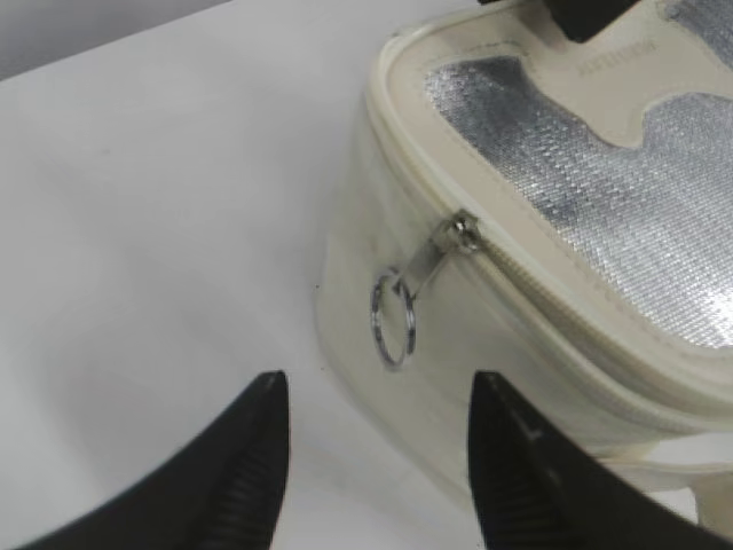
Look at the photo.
the zipper at pixel x=464, y=233 depth value: 142 millimeters
camera-to-pixel x=58, y=312 distance: 264 millimeters
depth at pixel x=451, y=317: 166 millimeters
